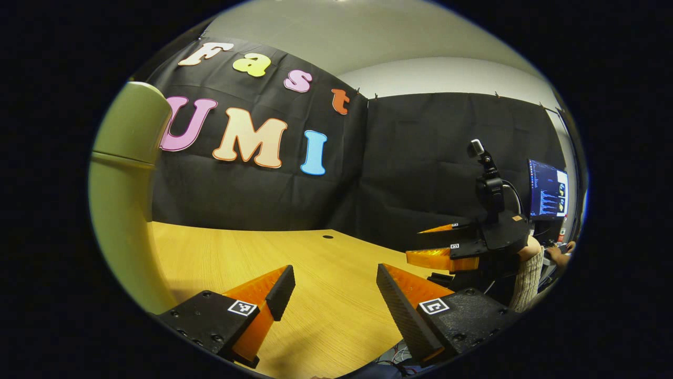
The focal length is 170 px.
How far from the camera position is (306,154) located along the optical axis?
2.787ft

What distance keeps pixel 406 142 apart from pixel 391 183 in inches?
13.00

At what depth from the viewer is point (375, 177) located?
1077 millimetres

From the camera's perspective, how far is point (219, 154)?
0.536 metres

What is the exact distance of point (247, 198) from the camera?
2.095 ft

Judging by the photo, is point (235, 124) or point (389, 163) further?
point (389, 163)

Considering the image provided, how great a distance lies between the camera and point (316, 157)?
0.891 metres

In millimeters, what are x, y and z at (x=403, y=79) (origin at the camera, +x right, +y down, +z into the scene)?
(701, -1334, 1279)

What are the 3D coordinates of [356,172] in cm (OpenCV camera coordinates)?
(13.6, -14.4, 110.2)

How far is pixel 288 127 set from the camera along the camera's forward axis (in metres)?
0.773

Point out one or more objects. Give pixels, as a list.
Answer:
- monitor (548, 196)

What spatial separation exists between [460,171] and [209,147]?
128.1 centimetres

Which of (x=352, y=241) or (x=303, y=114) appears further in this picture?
(x=303, y=114)

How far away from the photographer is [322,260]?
1.550ft

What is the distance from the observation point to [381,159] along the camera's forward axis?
107.0 centimetres

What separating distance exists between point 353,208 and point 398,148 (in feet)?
1.793

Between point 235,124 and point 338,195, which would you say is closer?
point 235,124

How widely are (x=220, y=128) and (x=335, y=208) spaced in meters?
0.780
